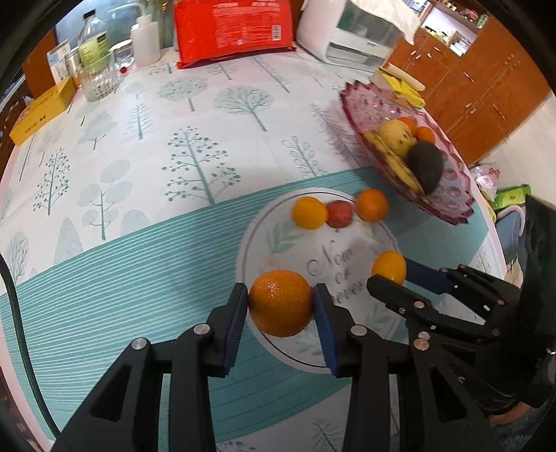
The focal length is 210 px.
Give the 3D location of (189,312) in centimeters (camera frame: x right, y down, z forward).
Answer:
(-7.8, 6.9, 17.1)

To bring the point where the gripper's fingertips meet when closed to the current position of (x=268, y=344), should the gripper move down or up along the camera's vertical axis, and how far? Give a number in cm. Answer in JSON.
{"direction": "down", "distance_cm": 6.4}

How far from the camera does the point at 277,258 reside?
0.207 meters

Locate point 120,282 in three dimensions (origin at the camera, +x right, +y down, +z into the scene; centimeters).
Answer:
(-15.1, 4.5, 16.3)

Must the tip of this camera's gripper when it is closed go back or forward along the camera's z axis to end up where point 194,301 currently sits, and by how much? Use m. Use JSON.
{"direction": "forward", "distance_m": 0.045}

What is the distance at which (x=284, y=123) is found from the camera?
27.7cm

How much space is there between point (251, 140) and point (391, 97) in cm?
28.5

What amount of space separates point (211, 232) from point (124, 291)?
0.351 ft

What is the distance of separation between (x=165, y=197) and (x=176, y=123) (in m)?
0.120

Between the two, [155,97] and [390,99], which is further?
[390,99]

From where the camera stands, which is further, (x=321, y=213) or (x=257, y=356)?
(x=321, y=213)

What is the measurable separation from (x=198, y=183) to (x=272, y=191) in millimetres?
82

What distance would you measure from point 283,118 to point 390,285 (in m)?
0.266

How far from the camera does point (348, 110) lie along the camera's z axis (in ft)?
0.700

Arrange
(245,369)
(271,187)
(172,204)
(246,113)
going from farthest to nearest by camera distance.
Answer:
(246,113), (271,187), (172,204), (245,369)

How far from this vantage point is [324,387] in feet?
0.557

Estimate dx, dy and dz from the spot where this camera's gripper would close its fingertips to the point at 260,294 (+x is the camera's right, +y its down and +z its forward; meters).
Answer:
(-0.009, -0.003, -0.018)

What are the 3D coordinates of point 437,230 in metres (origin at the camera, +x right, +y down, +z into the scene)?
(0.265, -0.009, 0.279)

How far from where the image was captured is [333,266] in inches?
8.54

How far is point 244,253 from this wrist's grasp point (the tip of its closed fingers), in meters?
0.079

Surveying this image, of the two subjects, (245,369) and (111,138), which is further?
(111,138)

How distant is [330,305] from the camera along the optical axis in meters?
0.096

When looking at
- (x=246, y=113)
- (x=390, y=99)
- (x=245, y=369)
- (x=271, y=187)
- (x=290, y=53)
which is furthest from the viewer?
(x=290, y=53)

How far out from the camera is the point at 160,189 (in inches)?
8.03

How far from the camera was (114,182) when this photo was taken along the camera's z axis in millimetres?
193

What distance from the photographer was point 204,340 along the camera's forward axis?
0.071 metres

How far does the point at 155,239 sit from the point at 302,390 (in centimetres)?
20.5
